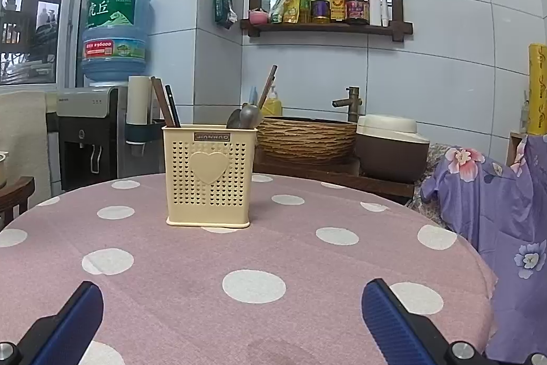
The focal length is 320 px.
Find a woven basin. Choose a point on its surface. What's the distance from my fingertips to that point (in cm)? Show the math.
Where the fingertips would meet: at (234, 279), depth ≈ 12.9 cm
Woven basin: at (307, 140), depth ≈ 99.7 cm
Forward = object depth - fingertip depth = 99.7 - 12.9 = 86.8 cm
Right of the fingertips ≈ 23.9 cm
Down from the fingertips ≈ -19.4 cm
Straight-line distance = sqrt(forward^2 + right^2 + down^2) = sqrt(86.8^2 + 23.9^2 + (-19.4)^2) = 92.1 cm
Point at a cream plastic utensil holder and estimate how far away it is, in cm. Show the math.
Position in the image: (208, 160)
Edges: (165, 174), (251, 176)
Size in the image = sqrt((251 - 165)^2 + (176 - 174)^2) = 86 px
True size ≈ 13.1 cm
Distance = focal length * true size / size in the image = 320 * 13.1 / 86 = 48.7 cm
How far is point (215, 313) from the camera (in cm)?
29.4
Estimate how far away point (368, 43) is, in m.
1.193
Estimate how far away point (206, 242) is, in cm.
45.4
